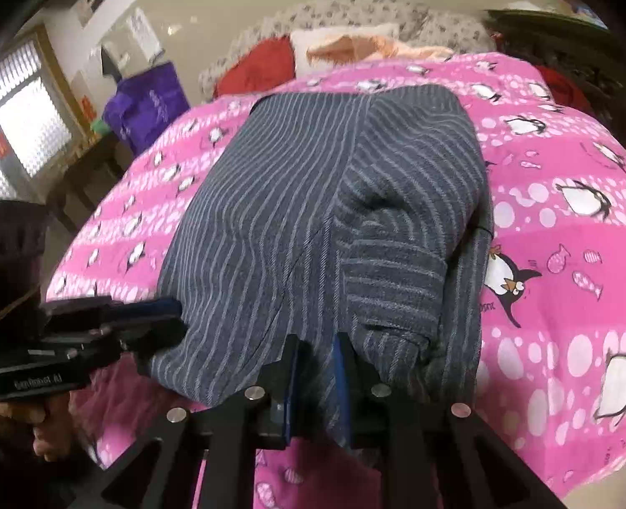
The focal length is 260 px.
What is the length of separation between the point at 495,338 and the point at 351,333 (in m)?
0.09

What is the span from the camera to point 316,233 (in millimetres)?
125

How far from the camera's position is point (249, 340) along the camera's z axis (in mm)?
119

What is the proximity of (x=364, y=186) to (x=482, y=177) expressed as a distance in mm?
62

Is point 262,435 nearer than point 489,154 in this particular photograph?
Yes

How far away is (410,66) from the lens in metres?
0.35

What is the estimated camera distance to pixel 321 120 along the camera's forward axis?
0.20 meters

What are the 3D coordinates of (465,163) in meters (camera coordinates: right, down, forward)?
(0.075, -0.047, 0.106)

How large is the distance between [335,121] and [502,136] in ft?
0.63

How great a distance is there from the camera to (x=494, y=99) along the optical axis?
0.26m

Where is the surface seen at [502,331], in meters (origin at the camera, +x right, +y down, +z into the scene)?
(0.107, 0.040, 0.111)

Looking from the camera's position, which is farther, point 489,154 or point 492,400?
point 489,154

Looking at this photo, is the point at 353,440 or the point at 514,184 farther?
the point at 514,184

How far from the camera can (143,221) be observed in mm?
336

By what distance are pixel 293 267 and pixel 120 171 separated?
10.029ft

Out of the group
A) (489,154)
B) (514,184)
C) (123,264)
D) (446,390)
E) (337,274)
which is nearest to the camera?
(446,390)

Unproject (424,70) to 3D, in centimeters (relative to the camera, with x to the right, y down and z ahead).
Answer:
(19.2, -32.8, 33.4)

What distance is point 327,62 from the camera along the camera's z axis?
690 millimetres

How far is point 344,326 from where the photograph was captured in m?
0.10

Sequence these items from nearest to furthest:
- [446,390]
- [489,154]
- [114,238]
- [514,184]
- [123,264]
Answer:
[446,390], [514,184], [489,154], [123,264], [114,238]

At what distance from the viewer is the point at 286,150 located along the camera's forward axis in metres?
0.19

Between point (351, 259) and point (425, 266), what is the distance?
3.1cm

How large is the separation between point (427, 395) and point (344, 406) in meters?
0.04
